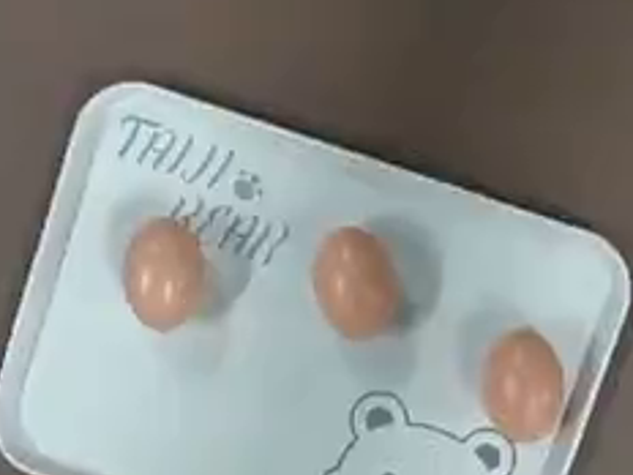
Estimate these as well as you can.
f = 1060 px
narrower than 0.06 meters, the orange-brown egg near (165, 260)? True or false? true
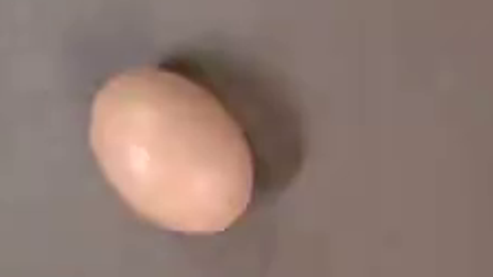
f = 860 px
narrower than 0.1 meters, the egg? True or false? true
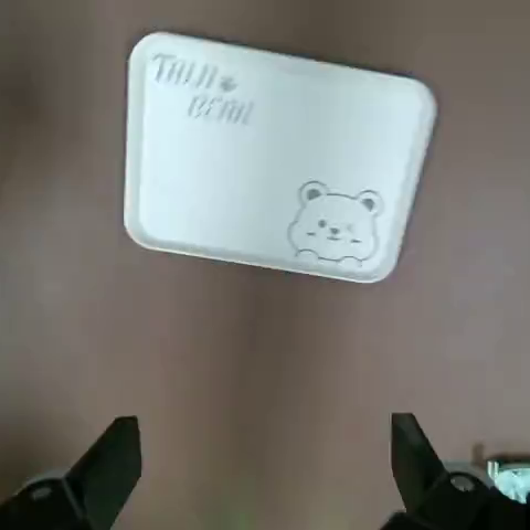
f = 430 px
narrower than 0.2 meters, the bear drawing? True or false? true
